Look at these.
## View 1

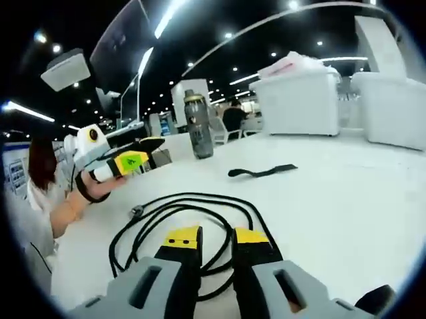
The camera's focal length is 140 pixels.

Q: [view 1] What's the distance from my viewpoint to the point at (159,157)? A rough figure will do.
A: About 174 cm.
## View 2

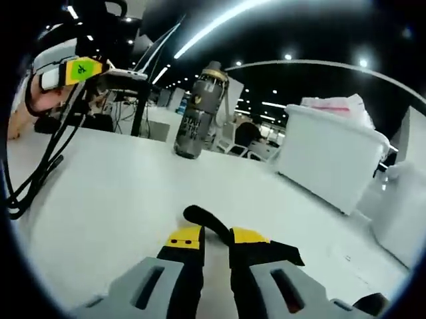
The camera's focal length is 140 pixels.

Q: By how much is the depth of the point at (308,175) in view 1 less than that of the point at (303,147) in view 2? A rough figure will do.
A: 21 cm.
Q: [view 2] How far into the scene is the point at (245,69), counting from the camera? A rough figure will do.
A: About 365 cm.
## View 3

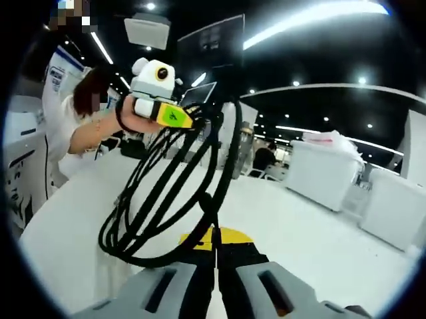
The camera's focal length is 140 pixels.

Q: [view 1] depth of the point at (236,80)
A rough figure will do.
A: About 482 cm.
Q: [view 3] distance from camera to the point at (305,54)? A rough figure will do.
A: About 165 cm.
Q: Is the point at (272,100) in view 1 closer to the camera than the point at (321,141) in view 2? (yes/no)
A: No.
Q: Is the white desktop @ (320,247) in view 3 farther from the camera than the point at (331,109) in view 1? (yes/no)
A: No.
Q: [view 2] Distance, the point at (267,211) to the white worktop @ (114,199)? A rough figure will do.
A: About 21 cm.
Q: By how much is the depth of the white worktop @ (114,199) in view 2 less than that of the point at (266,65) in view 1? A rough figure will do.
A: 383 cm.
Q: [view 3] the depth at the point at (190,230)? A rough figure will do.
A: About 17 cm.
